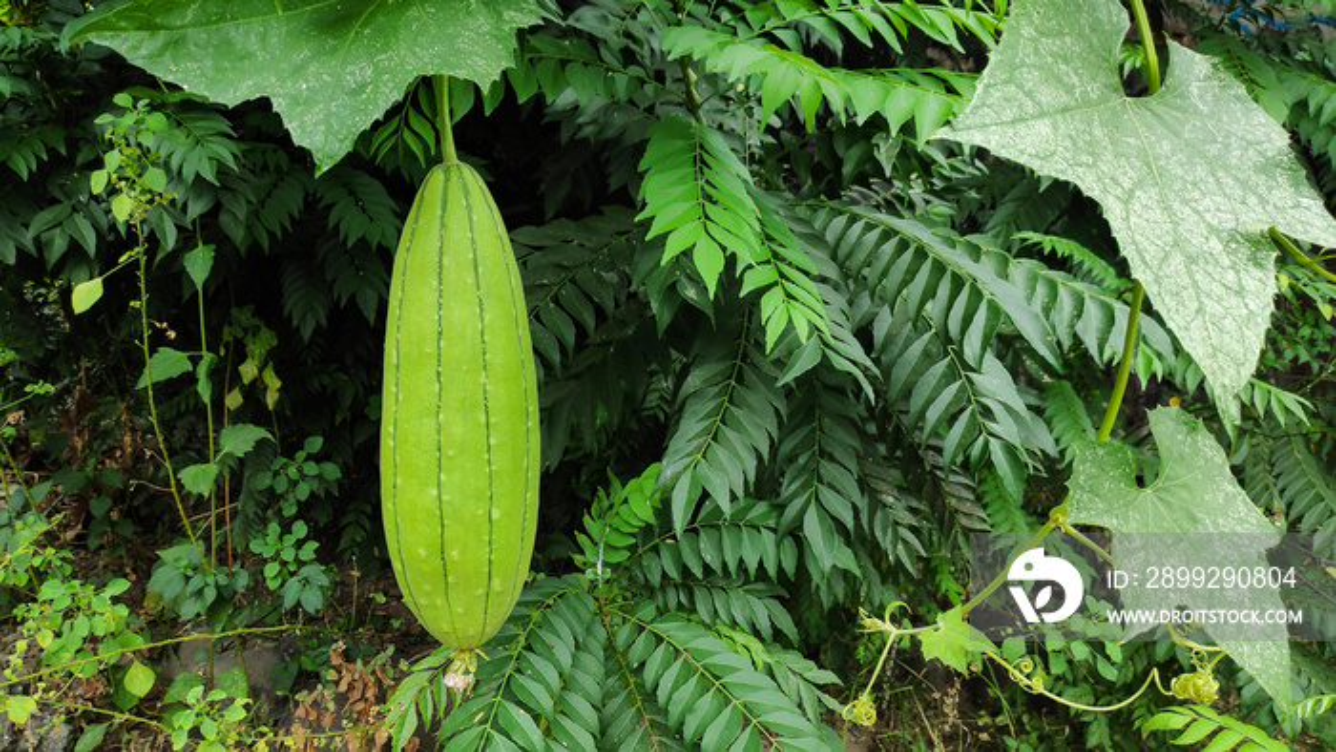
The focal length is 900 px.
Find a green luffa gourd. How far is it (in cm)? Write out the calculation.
Pixel: (460, 415)
Opposite edges: (449, 151), (464, 651)
Apparent size = √((464 - 449)² + (651 - 151)²) = 500 px
Physical size ≈ 29.1 cm
Depth = focal length × physical size / apparent size = 900 × 29.1 / 500 = 52.4 cm
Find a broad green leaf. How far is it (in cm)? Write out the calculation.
Pixel: (1186, 531)
Opposite edges: (1117, 443), (1293, 703)
Apparent size = √((1293 - 1117)² + (703 - 443)²) = 314 px
Physical size ≈ 18.6 cm
Depth = focal length × physical size / apparent size = 900 × 18.6 / 314 = 53.3 cm
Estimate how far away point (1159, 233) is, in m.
0.382
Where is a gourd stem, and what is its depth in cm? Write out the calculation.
Pixel: (1123, 363)
Opposite edges: (1104, 439), (1140, 283)
Apparent size = √((1140 - 1104)² + (439 - 283)²) = 160 px
Physical size ≈ 9.5 cm
Depth = focal length × physical size / apparent size = 900 × 9.5 / 160 = 53.4 cm
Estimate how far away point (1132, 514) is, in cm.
52.7
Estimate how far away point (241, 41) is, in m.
0.456
